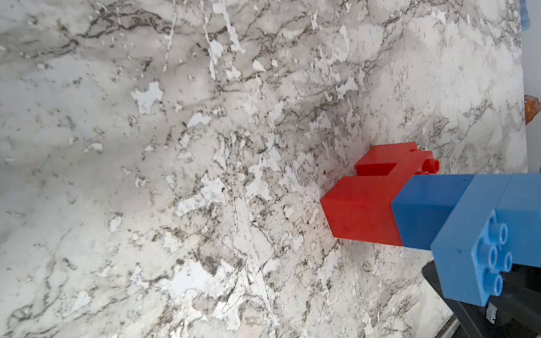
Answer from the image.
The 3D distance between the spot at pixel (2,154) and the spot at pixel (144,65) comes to 0.07 m.
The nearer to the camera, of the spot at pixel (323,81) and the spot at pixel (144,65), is the spot at pixel (144,65).
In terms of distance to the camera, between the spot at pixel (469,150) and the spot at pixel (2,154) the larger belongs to the spot at pixel (469,150).
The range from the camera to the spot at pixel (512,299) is 0.17 m.
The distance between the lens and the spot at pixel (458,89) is 0.42 m.
